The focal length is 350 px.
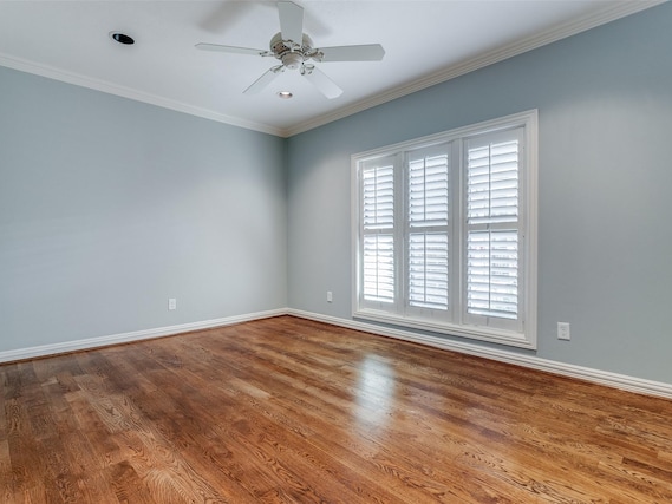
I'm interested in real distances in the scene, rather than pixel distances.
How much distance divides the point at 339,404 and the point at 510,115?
2.65 m

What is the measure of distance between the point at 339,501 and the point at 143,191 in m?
3.55

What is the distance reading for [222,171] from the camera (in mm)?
4424

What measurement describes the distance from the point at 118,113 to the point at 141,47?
1.01 meters

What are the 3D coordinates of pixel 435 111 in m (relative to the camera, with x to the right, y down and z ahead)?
(0.97, -1.38, 3.49)

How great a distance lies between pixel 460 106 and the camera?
3.30 metres

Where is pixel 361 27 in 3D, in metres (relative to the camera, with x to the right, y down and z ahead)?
(0.19, -1.69, 2.66)

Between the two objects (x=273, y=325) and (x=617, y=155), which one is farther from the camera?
(x=273, y=325)

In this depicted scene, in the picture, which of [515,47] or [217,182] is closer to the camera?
[515,47]

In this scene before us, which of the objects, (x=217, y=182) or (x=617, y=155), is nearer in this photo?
(x=617, y=155)

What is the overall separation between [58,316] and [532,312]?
13.7ft

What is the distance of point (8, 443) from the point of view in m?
1.78

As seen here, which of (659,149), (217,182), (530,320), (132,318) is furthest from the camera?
(217,182)

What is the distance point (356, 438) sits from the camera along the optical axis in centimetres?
185

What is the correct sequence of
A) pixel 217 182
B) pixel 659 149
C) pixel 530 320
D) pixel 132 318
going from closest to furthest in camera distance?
pixel 659 149 < pixel 530 320 < pixel 132 318 < pixel 217 182

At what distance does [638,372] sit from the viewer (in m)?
2.45

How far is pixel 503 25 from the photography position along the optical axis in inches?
105

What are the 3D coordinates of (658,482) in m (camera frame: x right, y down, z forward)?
(1.36, 0.98, 1.53)

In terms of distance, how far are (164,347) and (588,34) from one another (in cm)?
445

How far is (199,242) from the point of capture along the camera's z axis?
4.21 metres

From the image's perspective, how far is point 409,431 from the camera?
1.93 meters

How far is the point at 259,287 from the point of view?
483 cm

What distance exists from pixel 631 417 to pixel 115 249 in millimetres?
4348
